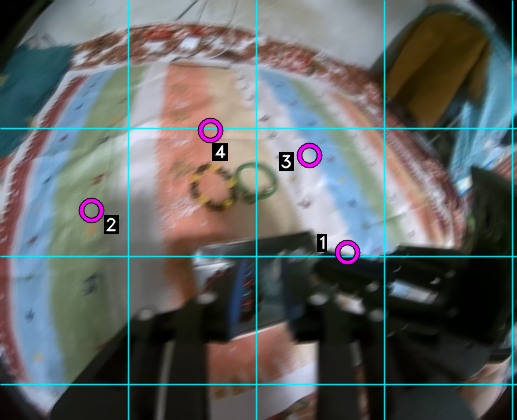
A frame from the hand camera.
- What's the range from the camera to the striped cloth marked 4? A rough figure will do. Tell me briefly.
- The depth is 36 cm.
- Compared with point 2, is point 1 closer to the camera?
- Nope
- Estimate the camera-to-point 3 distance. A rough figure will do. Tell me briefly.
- Estimated at 41 cm.
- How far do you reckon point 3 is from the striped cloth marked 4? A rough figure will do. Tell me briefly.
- Estimated: 21 cm.
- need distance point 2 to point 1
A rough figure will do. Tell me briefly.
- Around 41 cm, point to point.
